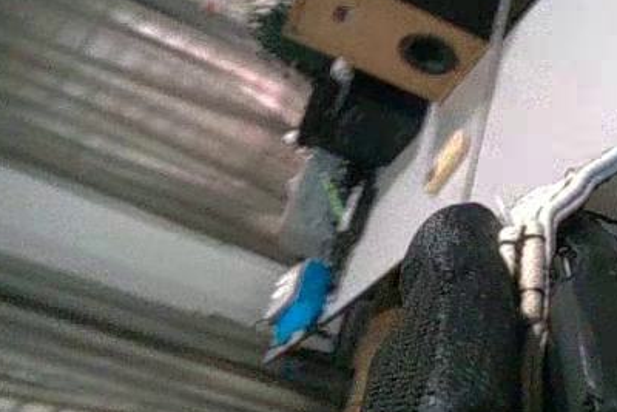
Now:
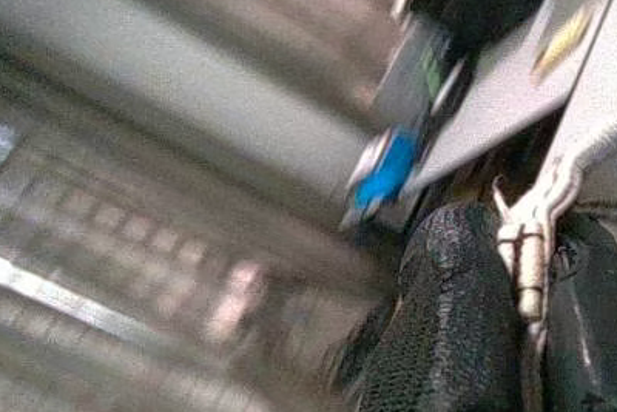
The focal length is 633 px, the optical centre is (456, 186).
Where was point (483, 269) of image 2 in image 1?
on the gripper
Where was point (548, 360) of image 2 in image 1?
on the gripper
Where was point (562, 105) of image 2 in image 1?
hidden
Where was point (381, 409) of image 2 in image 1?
on the gripper
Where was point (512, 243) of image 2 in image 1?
on the gripper
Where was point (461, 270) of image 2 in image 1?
on the gripper
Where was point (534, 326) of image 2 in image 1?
on the gripper
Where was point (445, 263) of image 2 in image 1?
on the gripper
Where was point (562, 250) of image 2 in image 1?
on the gripper
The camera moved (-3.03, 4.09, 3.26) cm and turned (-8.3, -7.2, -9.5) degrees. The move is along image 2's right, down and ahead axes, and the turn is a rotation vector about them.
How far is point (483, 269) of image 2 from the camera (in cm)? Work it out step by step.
Same point in image 1: it moves with the camera, so can't triangulate
Estimated depth ≈ 7.1 cm
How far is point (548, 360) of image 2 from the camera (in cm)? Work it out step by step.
Same point in image 1: it moves with the camera, so can't triangulate
Estimated depth ≈ 6.6 cm
